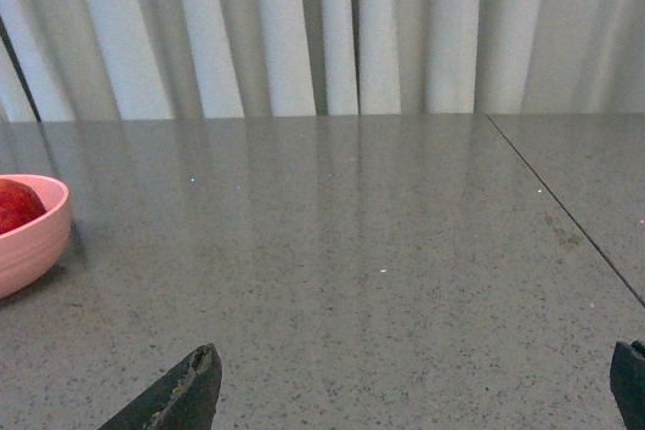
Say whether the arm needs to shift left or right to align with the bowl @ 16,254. Left!
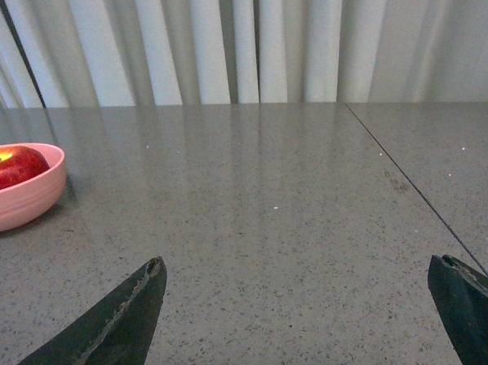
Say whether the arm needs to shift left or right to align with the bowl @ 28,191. Left!
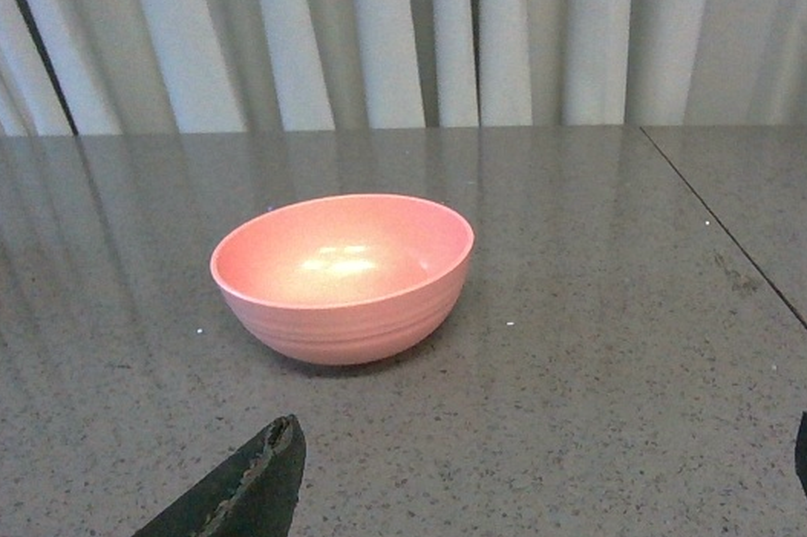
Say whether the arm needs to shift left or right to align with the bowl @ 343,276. Left!
